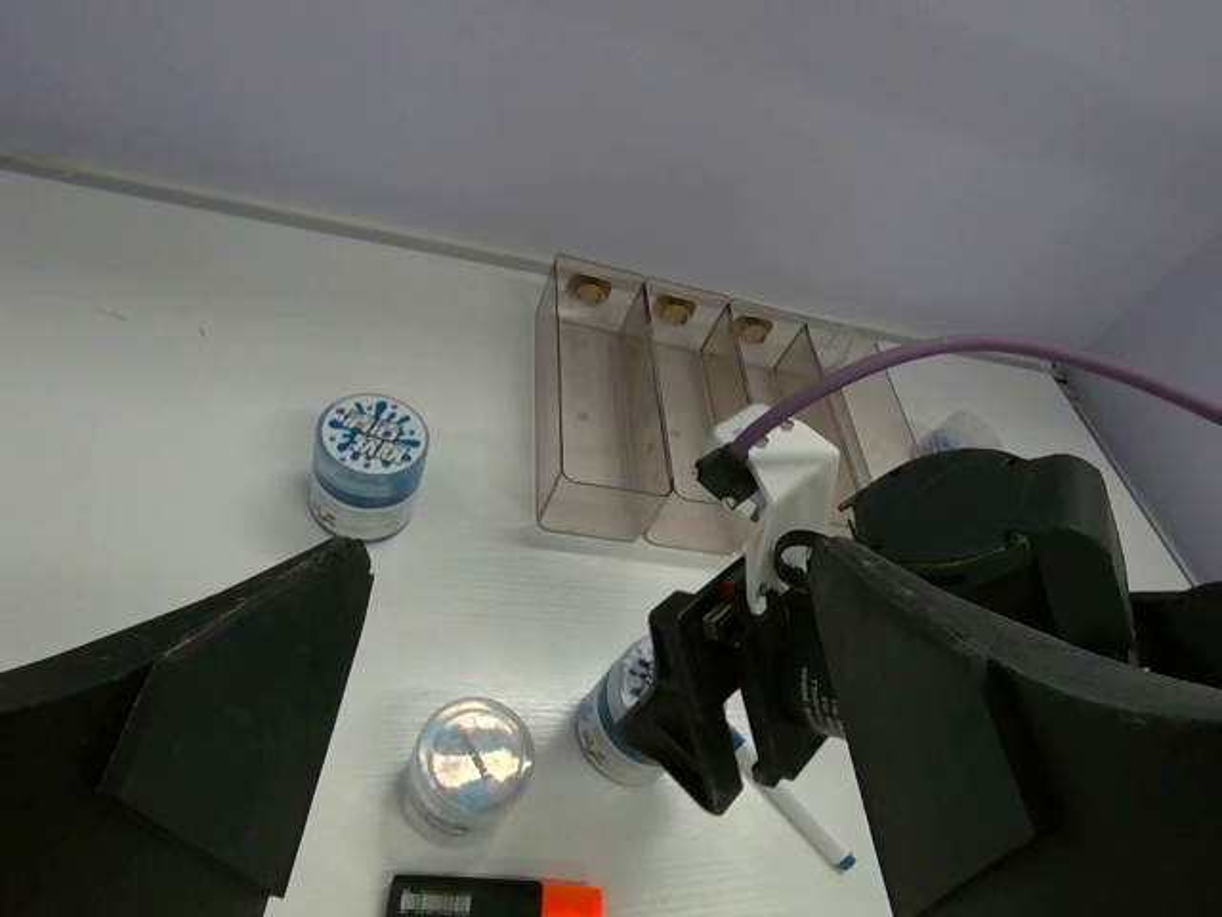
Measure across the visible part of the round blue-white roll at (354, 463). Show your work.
Actual span: about 6.0 cm
Endpoints: (314, 456), (421, 476)
Span in pixels = sqrt((421 - 314)^2 + (476 - 456)^2) = 109 px
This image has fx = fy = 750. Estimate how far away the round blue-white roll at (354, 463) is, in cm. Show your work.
Depth = focal length * actual span / span in pixels = 750 * 6.0 / 109 = 41.3 cm
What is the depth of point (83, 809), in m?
0.073
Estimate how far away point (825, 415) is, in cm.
66.5
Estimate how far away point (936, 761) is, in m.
0.093
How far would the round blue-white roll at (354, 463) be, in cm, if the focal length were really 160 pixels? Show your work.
Depth = focal length * actual span / span in pixels = 160 * 6.0 / 109 = 8.8 cm
